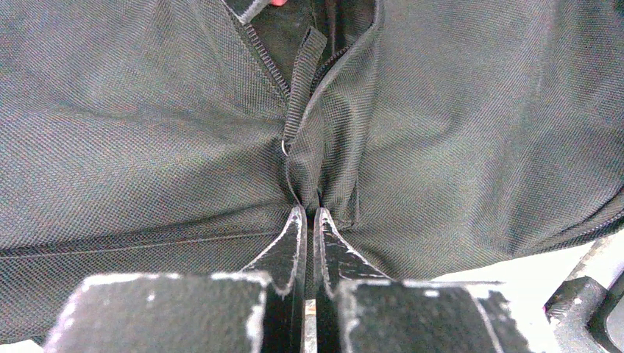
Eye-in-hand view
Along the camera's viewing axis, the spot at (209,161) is five inches out.
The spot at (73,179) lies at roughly five inches from the camera.
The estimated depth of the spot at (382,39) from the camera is six inches.
